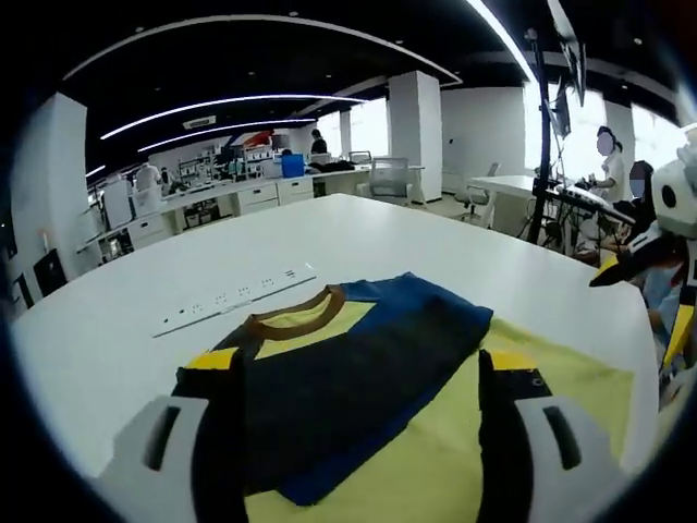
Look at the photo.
The photo places point (x=456, y=328) at a depth of 23 centimetres.
The photo places point (x=307, y=105) at a depth of 560 centimetres.
The photo places point (x=264, y=336) at a depth of 23 centimetres.
The photo places point (x=538, y=344) at a depth of 19 centimetres.
The photo places point (x=431, y=281) at a depth of 33 centimetres.
The photo places point (x=493, y=160) at a depth of 388 centimetres.
